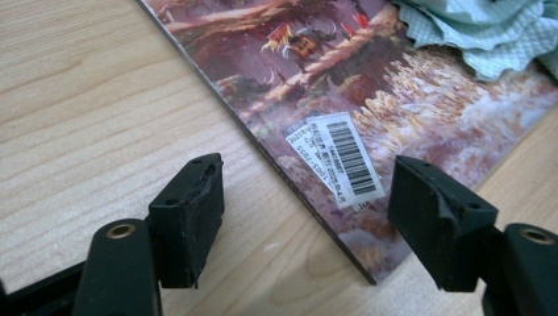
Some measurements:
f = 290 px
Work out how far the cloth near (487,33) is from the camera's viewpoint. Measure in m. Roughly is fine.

0.15 m

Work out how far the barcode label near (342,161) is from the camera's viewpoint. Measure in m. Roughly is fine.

0.11 m

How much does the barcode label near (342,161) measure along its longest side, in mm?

38 mm

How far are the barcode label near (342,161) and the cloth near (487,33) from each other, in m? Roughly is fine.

0.11 m

